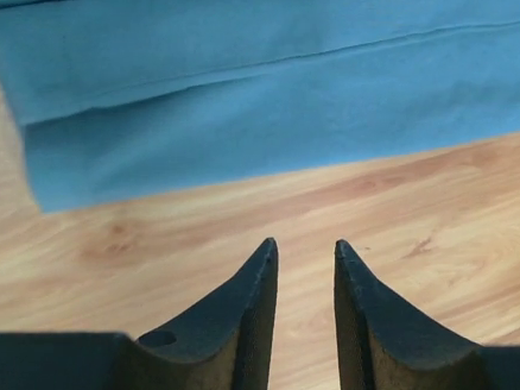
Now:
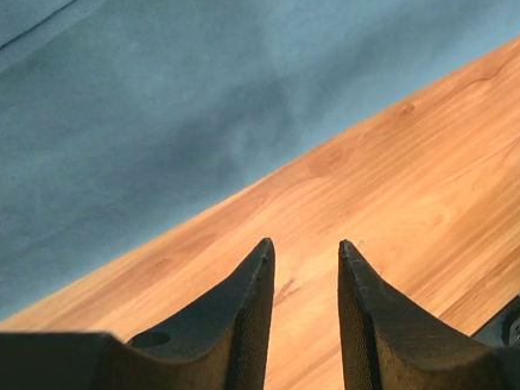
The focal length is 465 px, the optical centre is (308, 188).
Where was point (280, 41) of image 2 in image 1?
[496, 62]
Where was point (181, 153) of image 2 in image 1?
[423, 109]
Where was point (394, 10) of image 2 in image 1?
out of view
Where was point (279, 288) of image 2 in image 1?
[419, 242]
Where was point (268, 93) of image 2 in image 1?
[478, 91]
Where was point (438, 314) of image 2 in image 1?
[504, 333]
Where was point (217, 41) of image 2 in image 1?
[466, 49]
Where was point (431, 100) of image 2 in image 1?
out of view
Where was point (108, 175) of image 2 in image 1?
[385, 105]
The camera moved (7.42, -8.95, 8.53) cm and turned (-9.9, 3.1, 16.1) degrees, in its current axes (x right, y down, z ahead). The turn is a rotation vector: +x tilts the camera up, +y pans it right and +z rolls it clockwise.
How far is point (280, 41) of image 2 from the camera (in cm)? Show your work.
Same point in image 1: (496, 62)
Lens distortion: small
Corrected for the turn = (496, 62) rotated by (9.9, -3.1, -16.1) degrees = (424, -73)
Disparity in x = 424 - 280 = 144 px
Pixels from centre = 424 - 308 = 116 px
Depth = (focal length * move right - pixels from centre * move ahead) / disparity = (465 * 7.42 - 116 * 8.53) / 144 = (3450.3 - 989.48) / 144 = 2460.82 / 144 = 17.1 cm
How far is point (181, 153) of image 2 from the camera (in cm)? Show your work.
Same point in image 1: (423, 109)
Lens distortion: small
Corrected for the turn = (423, 109) rotated by (9.9, -3.1, -16.1) degrees = (363, -2)
Disparity in x = 363 - 181 = 182 px
Pixels from centre = 363 - 308 = 55 px
Depth = (focal length * move right - pixels from centre * move ahead) / disparity = (465 * 7.42 - 55 * 8.53) / 182 = (3450.3 - 469.15) / 182 = 2981.15 / 182 = 16.4 cm
